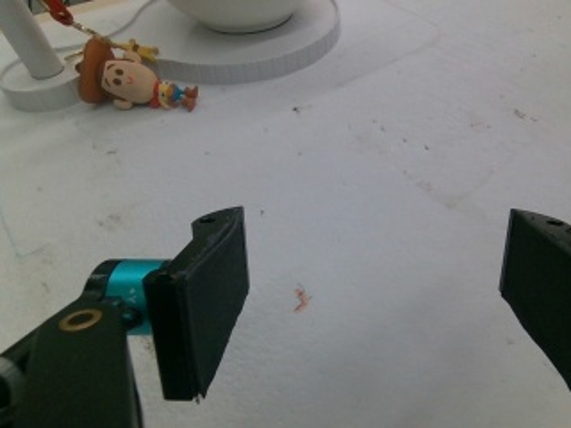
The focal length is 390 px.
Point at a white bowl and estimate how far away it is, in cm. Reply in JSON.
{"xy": [225, 22], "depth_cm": 28.4}
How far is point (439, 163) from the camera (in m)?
0.23
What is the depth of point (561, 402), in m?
0.14
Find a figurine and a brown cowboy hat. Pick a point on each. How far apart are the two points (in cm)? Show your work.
Figurine: at (118, 79), depth ≈ 24.7 cm
Brown cowboy hat: at (97, 52), depth ≈ 24.6 cm
Difference in the image plane ≈ 2.2 cm
Depth difference = 24.7 - 24.6 = 0.1 cm
Distance = √(difference in the image plane² + depth difference²) = √(2.2² + 0.1²) = 2.2 cm
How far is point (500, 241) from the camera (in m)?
0.19
